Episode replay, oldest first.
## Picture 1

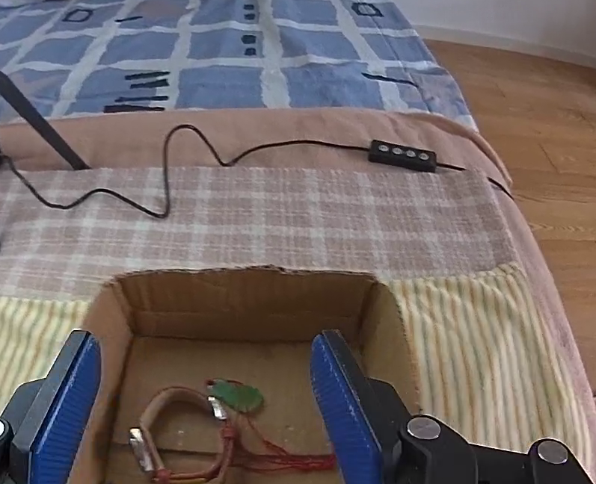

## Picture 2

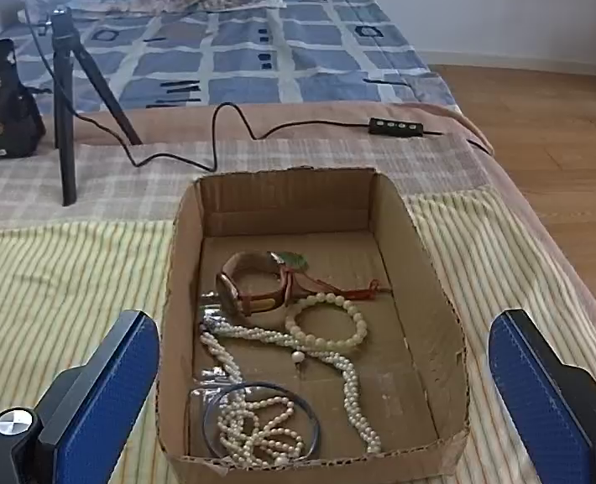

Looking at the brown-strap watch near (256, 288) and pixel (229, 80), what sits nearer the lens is the brown-strap watch near (256, 288).
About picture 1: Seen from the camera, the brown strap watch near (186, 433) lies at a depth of 241 mm.
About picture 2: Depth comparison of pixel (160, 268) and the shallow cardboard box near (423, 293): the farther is pixel (160, 268).
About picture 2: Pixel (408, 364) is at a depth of 345 mm.
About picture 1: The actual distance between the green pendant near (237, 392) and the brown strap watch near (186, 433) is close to 39 mm.
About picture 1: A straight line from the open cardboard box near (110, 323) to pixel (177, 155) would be 222 mm long.
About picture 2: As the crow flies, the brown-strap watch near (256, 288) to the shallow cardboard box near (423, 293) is 128 mm.
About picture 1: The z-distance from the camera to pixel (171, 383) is 263 mm.
